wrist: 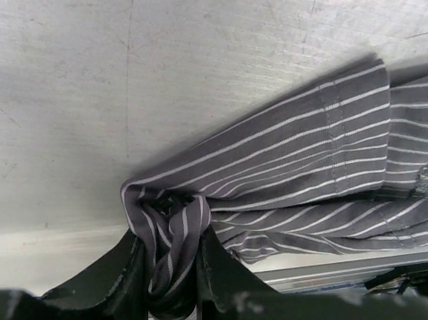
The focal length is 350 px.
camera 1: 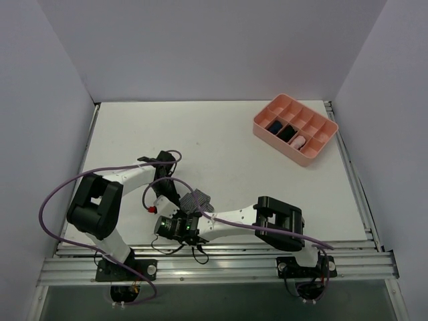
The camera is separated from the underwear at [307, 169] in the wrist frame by 12.5 centimeters.
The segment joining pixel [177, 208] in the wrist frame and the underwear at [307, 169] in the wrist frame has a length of 4.8 centimeters.
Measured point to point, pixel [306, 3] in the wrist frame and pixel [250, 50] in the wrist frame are 1.6 centimeters apart.
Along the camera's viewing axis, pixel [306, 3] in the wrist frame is 8.4 centimeters out.
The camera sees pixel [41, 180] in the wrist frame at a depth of 11.2 centimeters.
